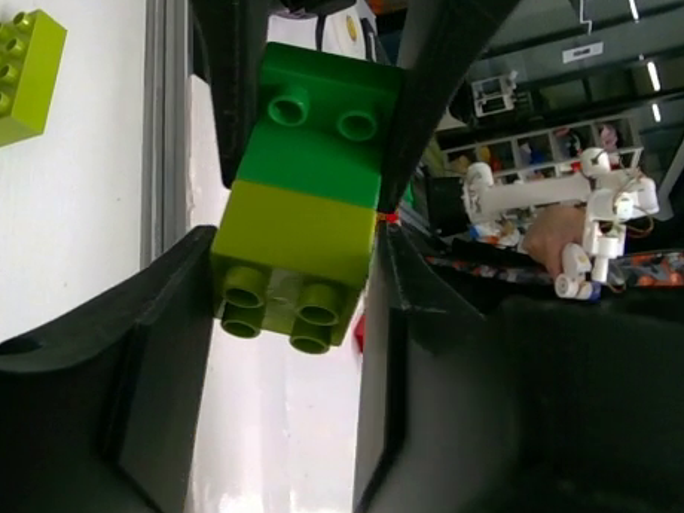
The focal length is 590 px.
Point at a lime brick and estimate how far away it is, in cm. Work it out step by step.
Pixel: (295, 240)
Opposite edges: (211, 250), (362, 285)
Size in pixels = √((362 − 211)² + (285 − 250)²) = 155 px
Real size ≈ 3.1 cm
Distance from the camera = focal length × real size ÷ size in pixels = 590 × 3.1 ÷ 155 = 11.8 cm
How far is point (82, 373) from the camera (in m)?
0.062
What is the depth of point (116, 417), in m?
0.074
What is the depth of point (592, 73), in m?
4.519
